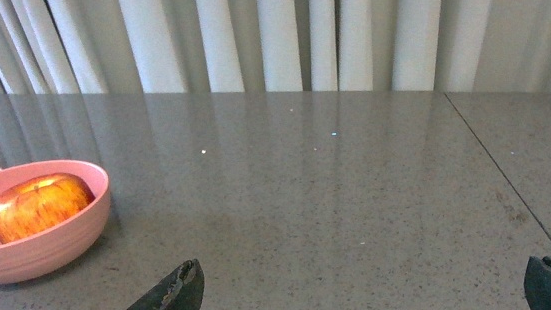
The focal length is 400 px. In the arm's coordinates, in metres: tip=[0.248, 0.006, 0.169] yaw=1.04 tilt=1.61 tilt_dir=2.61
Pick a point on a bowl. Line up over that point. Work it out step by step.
Bowl: at (55, 235)
Spot straight below the gripper: below the image
Offset right in the image: about -0.205 m
Offset up in the image: about 0.158 m
Image right, in the arm's axes = (cos(yaw), sin(yaw)) = (cos(1.04), sin(1.04)) = (0.506, 0.862)
Image up, in the arm's axes = (-sin(yaw), cos(yaw)) = (-0.862, 0.506)
Move = offset right * image right + offset up * image up = -0.205 * (0.506, 0.862) + 0.158 * (-0.862, 0.506) = (-0.240, -0.097) m
Target = tip + move = (0.248, 0.006) + (-0.240, -0.097) = (0.008, -0.091) m
Length of the move = sqrt((-0.240)^2 + (-0.097)^2) = 0.259 m
Already lined up (within 0.02 m)? 0.259 >= 0.02, so no
